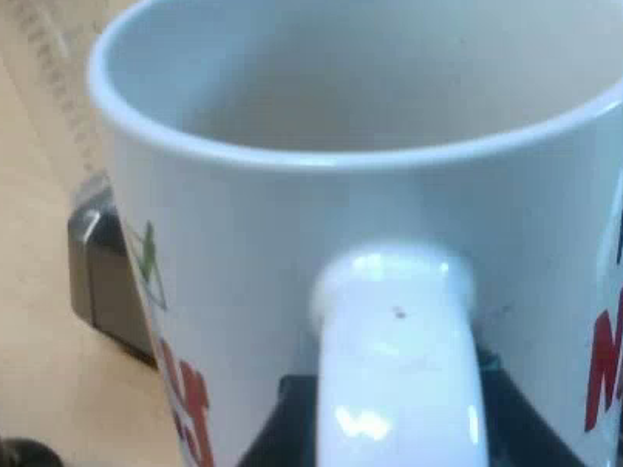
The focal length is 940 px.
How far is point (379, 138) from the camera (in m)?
0.184
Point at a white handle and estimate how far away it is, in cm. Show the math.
Location: (399, 416)
Edge pixels: (317, 415), (482, 410)
Size in the image = √((482 - 317)² + (415 - 410)²) = 165 px
True size ≈ 1.6 cm
Distance = focal length · true size / size in the image = 940 · 1.6 / 165 = 9.1 cm
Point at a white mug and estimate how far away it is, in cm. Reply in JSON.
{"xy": [328, 223], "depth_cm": 11.3}
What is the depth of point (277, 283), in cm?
11.9
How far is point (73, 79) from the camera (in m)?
0.396
